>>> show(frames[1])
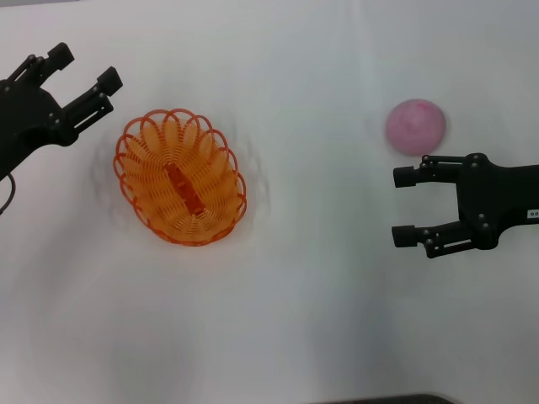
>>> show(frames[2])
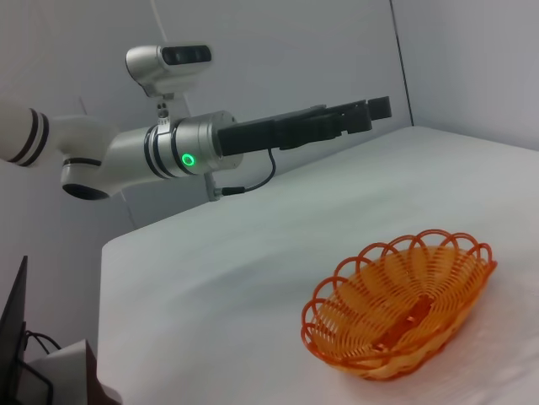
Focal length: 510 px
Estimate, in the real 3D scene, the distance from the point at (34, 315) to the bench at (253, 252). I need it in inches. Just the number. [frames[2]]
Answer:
30.4
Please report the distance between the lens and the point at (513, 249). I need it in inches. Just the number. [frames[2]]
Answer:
19.8
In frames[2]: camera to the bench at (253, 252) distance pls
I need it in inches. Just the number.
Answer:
26.1
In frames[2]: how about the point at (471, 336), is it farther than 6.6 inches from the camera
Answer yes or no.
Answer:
yes
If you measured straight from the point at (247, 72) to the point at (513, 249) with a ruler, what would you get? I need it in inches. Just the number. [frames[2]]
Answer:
21.0
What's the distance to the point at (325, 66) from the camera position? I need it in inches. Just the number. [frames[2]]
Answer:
36.0
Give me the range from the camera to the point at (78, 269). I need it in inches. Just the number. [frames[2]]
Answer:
47.0
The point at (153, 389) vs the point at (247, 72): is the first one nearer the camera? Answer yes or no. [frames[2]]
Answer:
yes
